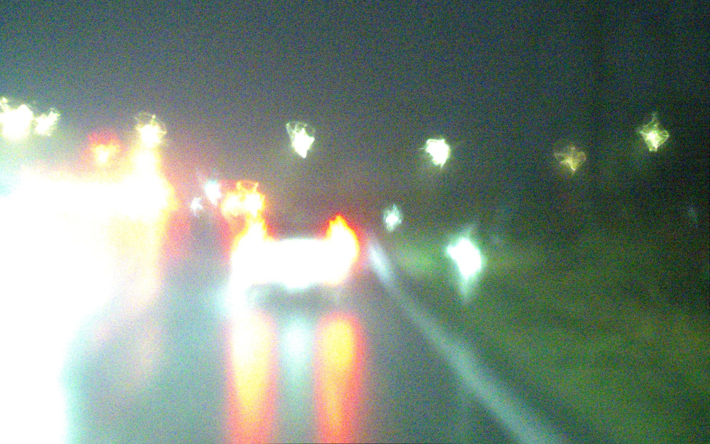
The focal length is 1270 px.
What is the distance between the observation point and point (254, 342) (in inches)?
706

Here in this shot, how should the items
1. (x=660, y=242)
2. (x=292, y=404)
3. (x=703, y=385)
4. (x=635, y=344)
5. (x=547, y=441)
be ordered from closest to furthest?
1. (x=547, y=441)
2. (x=703, y=385)
3. (x=635, y=344)
4. (x=292, y=404)
5. (x=660, y=242)

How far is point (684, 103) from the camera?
3400cm

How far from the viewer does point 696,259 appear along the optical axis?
2635 centimetres

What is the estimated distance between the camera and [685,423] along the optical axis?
9.16 meters

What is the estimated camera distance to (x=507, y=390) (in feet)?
34.0

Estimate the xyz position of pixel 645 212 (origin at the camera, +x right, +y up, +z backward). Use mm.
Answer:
(7689, 115, -33213)

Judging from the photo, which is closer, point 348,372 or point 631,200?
point 348,372

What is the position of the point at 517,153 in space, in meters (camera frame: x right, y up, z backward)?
(6.26, 2.43, -48.17)

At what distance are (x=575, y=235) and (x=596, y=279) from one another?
21.3 meters

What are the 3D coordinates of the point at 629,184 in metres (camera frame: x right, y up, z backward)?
(7.66, 0.91, -34.99)

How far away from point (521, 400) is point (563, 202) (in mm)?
38095

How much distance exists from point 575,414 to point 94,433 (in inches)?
147

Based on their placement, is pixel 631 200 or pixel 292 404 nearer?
pixel 292 404

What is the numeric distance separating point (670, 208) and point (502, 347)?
583 inches

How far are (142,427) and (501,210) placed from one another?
129 feet

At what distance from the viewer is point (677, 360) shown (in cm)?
1309

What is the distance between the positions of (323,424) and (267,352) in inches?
50.3

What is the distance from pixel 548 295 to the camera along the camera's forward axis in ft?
78.3

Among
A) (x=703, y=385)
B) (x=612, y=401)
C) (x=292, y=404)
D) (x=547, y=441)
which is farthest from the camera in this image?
(x=292, y=404)

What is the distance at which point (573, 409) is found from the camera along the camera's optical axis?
10.1 m

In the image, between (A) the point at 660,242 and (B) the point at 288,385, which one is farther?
(A) the point at 660,242

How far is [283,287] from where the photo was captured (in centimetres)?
1795
